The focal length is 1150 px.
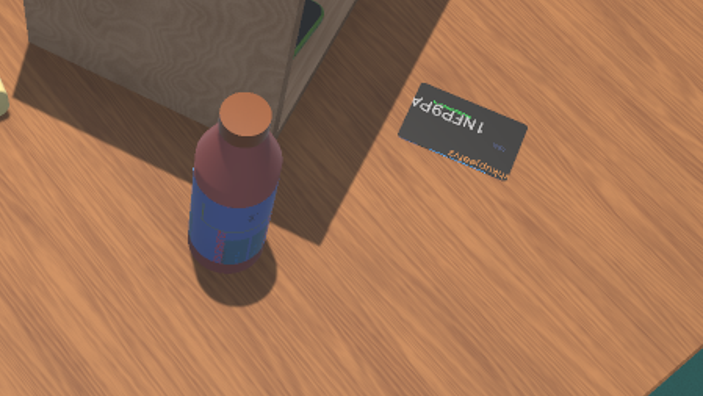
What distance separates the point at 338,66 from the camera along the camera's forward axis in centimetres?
88.0

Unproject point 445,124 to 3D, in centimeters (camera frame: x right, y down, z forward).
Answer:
(6.9, -5.5, 86.9)

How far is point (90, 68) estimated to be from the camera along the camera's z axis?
83.9 cm

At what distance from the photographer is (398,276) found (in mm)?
803

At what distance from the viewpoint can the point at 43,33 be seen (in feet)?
2.716

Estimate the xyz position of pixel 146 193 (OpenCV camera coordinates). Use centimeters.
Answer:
(-14.4, -0.3, 80.1)

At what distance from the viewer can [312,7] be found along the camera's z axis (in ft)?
2.879

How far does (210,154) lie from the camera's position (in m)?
0.678

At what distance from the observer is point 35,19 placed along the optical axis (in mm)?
817

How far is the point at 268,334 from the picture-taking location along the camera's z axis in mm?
766
